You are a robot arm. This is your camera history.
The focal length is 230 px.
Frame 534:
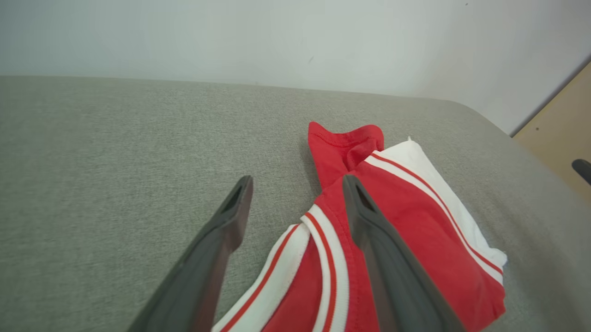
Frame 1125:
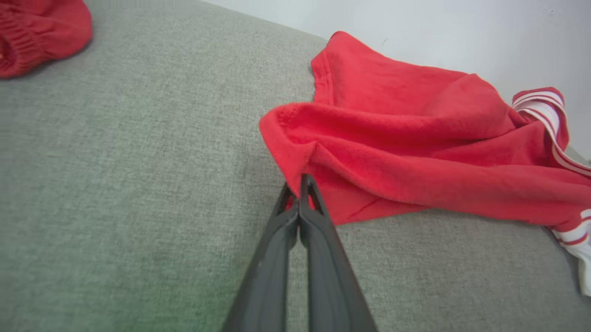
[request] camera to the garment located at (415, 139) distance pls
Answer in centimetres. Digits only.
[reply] 15.7
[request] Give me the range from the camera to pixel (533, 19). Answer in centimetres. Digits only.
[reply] 49.1
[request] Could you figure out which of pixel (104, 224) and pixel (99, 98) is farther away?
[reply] pixel (99, 98)
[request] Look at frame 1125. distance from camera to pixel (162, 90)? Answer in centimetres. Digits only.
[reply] 14.5
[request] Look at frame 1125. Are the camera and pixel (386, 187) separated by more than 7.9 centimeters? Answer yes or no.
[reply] yes
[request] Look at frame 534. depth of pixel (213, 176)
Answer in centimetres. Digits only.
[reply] 19.1
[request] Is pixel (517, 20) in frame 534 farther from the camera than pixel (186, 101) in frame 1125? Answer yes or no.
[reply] yes
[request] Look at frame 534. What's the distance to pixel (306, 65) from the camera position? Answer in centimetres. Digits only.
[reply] 50.0
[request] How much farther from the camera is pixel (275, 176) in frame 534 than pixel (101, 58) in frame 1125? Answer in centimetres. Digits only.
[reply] 6.1
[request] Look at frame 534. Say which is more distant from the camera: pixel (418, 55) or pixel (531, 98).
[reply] pixel (531, 98)
